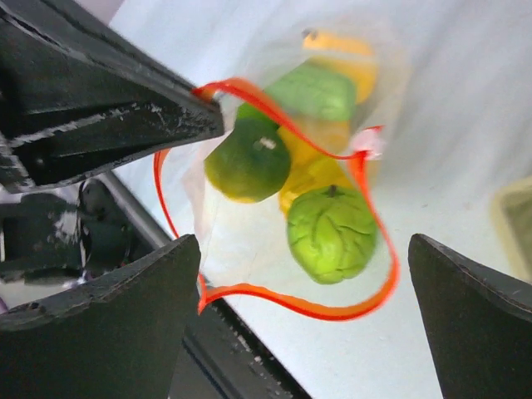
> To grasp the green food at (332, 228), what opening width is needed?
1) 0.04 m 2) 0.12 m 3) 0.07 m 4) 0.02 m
3)
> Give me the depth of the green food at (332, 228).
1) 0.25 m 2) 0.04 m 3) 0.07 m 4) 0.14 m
1)
